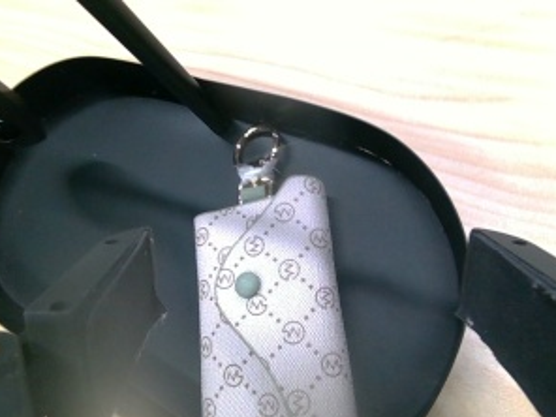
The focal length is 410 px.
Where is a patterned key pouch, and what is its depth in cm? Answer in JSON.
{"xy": [275, 310], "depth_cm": 15.8}
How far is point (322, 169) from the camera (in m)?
0.197
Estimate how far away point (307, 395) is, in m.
0.147
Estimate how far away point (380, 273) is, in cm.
17.4
